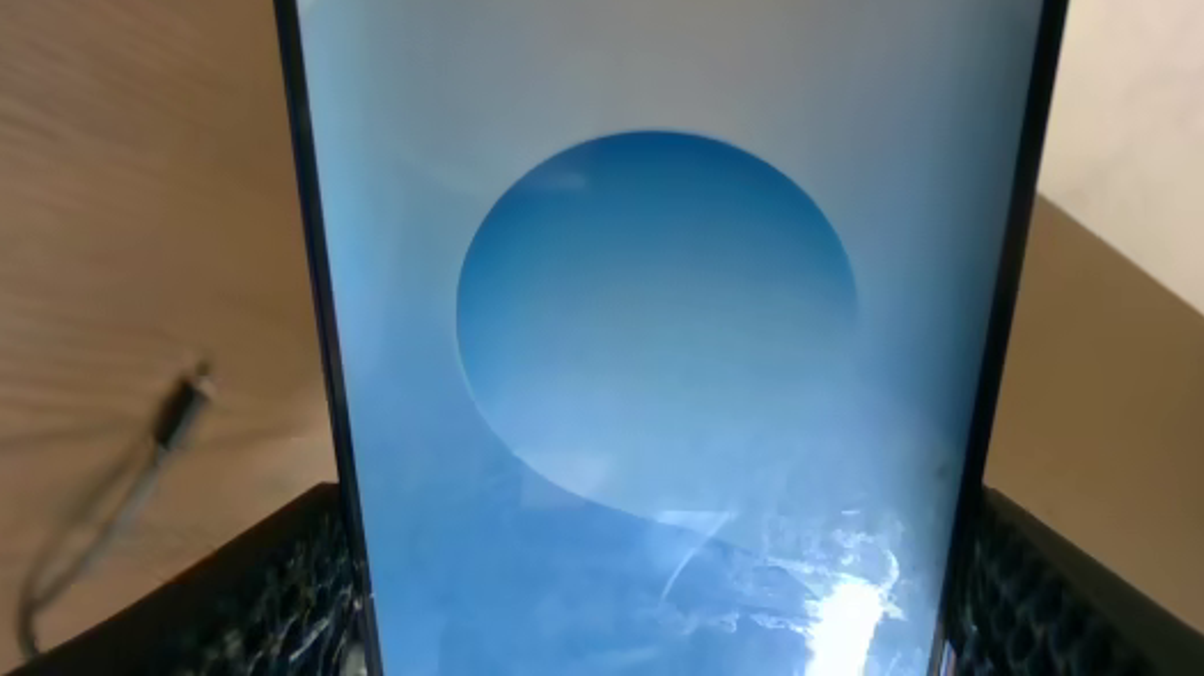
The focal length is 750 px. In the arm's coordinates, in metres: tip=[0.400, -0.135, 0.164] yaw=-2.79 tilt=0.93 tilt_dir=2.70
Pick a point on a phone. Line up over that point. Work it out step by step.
Phone: pixel (670, 69)
Spot straight below the gripper: (656, 528)
Error right in the image ≈ 0.025 m
Error up in the image ≈ 0.045 m
Image right, in the arm's axes = (cos(yaw), sin(yaw)) = (cos(-2.79), sin(-2.79)) = (-0.939, -0.344)
Image up, in the arm's axes = (-sin(yaw), cos(yaw)) = (0.344, -0.939)
Move = error right × image right + error up × image up = 0.025 × (-0.939, -0.344) + 0.045 × (0.344, -0.939) = (-0.008, -0.051) m
Target = tip + move = (0.400, -0.135) + (-0.008, -0.051) = (0.392, -0.186) m
Length of the move = √((-0.008)² + (-0.051)²) = 0.052 m
Lined up before moving (within 0.02 m)? 0.052 ≥ 0.02, so no
